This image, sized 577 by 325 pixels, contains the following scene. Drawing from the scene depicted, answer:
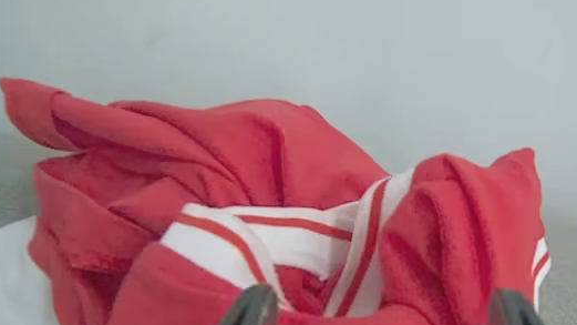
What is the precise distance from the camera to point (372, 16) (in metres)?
0.428

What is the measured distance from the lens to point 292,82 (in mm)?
451

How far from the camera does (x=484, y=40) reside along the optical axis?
44.9 cm

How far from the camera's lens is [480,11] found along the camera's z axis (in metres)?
0.435

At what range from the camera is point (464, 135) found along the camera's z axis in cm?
50.5

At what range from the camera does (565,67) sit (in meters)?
0.474

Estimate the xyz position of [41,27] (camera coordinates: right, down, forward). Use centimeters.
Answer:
(-15.8, -8.5, 40.3)

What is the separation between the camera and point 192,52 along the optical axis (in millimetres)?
427

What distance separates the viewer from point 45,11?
0.398 meters

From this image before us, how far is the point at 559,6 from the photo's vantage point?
0.440m
